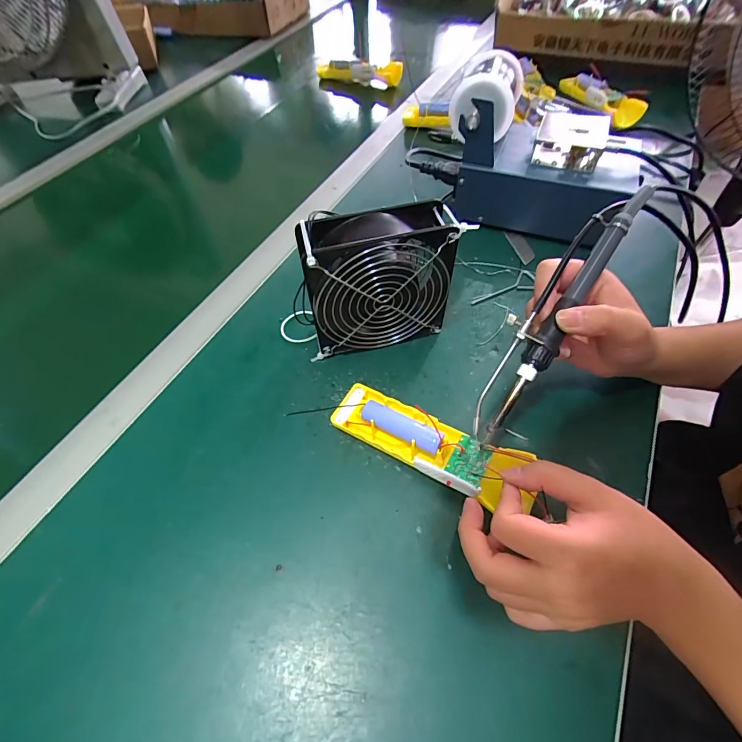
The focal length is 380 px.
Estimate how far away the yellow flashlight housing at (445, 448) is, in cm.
29.8
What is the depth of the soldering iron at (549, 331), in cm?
26.6
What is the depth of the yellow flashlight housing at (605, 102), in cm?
58.3
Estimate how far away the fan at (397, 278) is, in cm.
33.4
